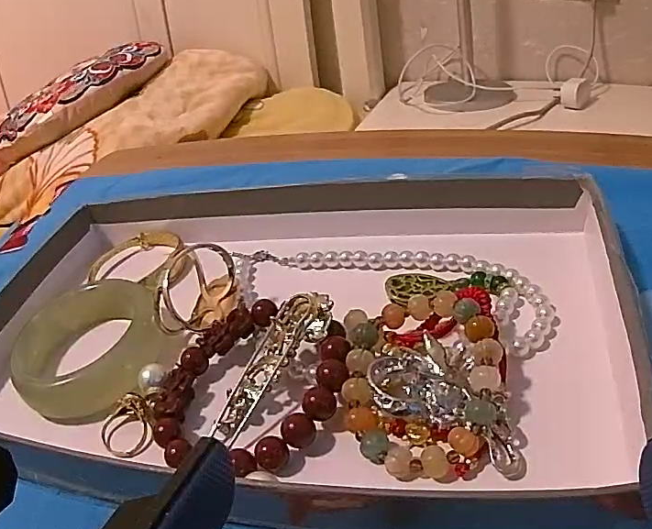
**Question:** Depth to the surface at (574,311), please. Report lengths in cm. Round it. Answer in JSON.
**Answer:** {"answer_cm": 22}

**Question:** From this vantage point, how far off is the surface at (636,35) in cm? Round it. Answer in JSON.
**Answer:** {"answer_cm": 84}

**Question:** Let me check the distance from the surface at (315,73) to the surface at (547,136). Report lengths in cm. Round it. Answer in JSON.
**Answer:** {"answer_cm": 77}

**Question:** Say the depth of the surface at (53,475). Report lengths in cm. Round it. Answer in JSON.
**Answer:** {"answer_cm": 18}

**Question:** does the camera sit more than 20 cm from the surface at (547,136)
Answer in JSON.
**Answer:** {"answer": true}

